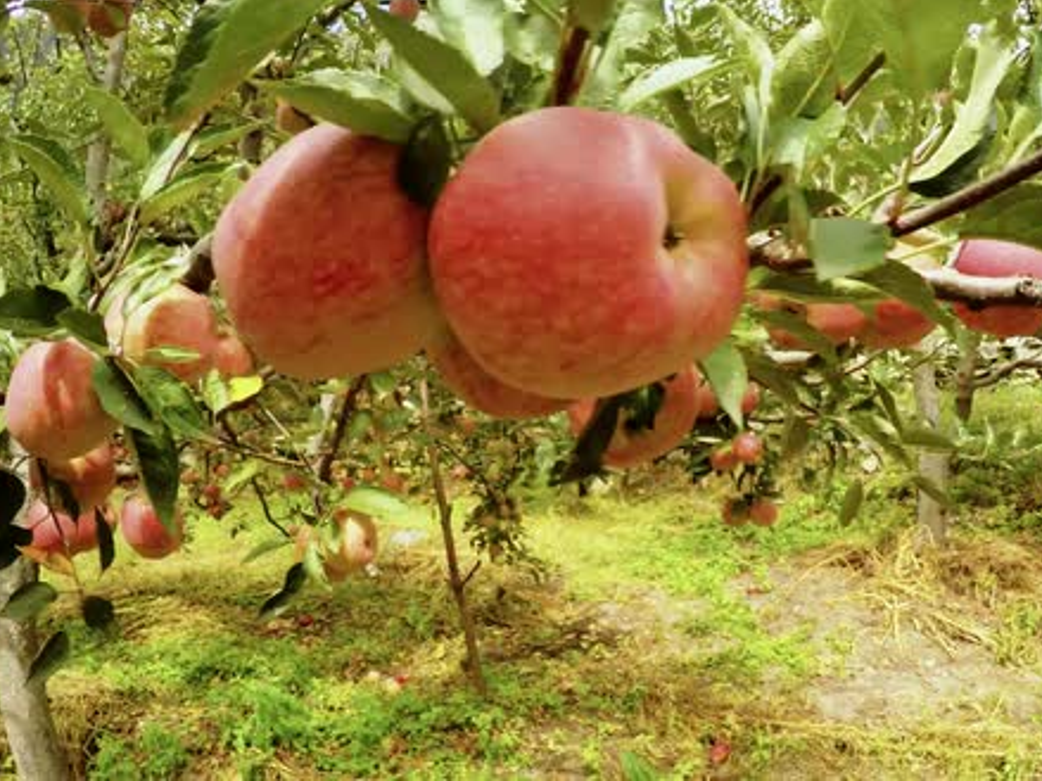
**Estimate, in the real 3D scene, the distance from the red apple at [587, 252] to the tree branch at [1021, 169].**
14.2 centimeters

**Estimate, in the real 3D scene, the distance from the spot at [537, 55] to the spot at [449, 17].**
3.4 centimeters

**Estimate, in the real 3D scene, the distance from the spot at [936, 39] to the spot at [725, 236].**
9.2 centimeters

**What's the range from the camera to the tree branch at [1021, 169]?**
41.4 centimeters

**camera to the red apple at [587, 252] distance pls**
38.6 centimeters

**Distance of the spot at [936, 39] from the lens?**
41.7 centimeters

